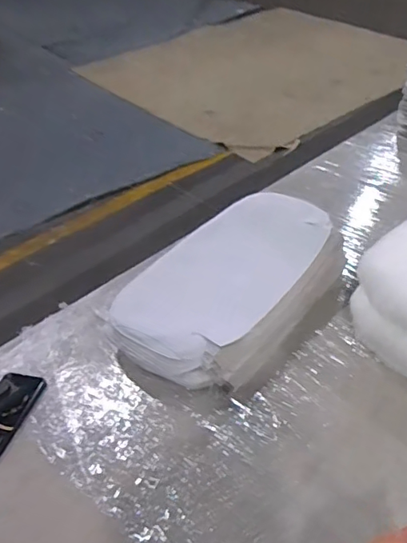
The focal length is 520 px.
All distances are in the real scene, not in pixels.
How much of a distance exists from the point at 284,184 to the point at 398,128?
42.4cm

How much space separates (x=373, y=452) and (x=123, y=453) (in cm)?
38.1

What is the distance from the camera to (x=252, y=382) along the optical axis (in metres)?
0.868

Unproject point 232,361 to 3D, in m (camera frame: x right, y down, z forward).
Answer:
(0.049, 0.151, 0.848)

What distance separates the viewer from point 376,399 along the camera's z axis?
79.8cm

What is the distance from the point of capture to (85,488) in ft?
2.454

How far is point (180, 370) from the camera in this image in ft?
2.719

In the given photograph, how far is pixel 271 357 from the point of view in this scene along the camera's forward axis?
0.883 metres

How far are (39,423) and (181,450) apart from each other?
9.54 inches

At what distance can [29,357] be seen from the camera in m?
0.962

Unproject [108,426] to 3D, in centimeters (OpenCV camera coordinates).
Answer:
(-15.1, 25.4, 84.1)

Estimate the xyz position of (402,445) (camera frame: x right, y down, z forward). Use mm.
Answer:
(300, 264, 727)

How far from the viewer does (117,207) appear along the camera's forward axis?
8.994ft

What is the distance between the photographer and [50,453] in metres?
0.811

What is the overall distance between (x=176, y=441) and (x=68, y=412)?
195 mm

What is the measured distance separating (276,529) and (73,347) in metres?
0.508

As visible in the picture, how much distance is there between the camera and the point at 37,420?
2.840 ft
